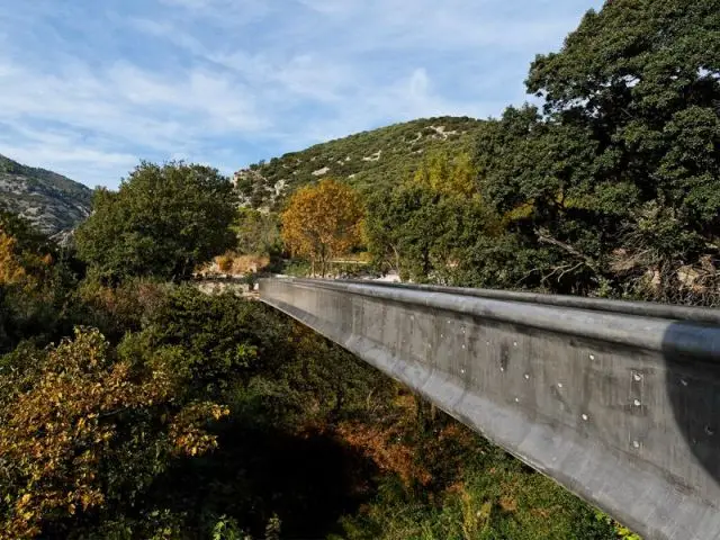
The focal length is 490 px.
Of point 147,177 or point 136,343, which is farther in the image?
point 147,177

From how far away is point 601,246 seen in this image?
18.0 meters

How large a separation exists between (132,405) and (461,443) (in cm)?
985

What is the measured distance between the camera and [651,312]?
2.36 meters

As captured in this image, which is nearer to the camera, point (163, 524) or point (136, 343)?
point (163, 524)

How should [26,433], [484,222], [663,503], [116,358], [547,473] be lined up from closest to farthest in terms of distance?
[663,503] → [547,473] → [26,433] → [116,358] → [484,222]

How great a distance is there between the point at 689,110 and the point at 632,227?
12.4 feet

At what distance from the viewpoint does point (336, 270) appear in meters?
43.8

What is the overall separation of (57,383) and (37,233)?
24590mm

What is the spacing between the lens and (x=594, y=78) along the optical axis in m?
17.0

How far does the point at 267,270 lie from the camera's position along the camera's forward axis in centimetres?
4397

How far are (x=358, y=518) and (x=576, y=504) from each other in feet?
15.8

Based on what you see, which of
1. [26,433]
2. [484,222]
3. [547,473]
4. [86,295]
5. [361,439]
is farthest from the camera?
[484,222]

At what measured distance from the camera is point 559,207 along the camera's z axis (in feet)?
64.2

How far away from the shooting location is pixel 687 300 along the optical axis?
13375 mm

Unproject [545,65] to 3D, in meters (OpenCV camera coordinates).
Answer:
(6.96, -7.68, 18.55)

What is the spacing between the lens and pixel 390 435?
45.0 feet

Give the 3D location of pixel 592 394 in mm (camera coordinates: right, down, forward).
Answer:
(1006, 538, 2135)

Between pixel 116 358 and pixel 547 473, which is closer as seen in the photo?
pixel 547 473

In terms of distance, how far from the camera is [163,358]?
453 inches

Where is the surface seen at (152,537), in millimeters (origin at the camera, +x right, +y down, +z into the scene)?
(-2717, 3498, 6457)

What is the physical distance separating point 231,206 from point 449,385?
30.3 m

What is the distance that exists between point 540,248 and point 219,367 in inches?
495
